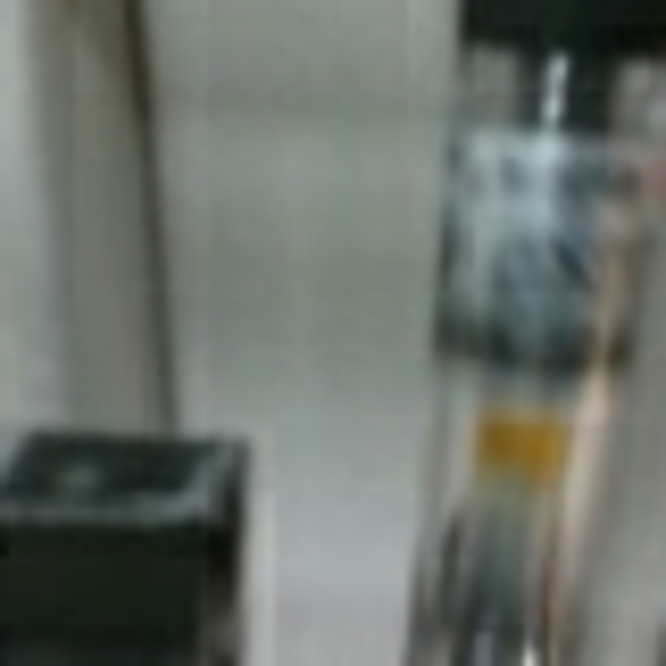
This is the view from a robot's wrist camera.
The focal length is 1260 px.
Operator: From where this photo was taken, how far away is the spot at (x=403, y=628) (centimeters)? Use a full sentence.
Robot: From the viewpoint of this photo, the spot at (x=403, y=628) is 11.9 cm away.
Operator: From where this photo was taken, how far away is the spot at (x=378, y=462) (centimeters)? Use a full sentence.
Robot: From the viewpoint of this photo, the spot at (x=378, y=462) is 11.2 cm away.
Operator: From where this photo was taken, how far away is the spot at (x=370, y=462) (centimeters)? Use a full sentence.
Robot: From the viewpoint of this photo, the spot at (x=370, y=462) is 11.3 cm away.
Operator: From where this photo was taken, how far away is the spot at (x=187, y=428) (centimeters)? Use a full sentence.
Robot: From the viewpoint of this photo, the spot at (x=187, y=428) is 11.6 cm away.
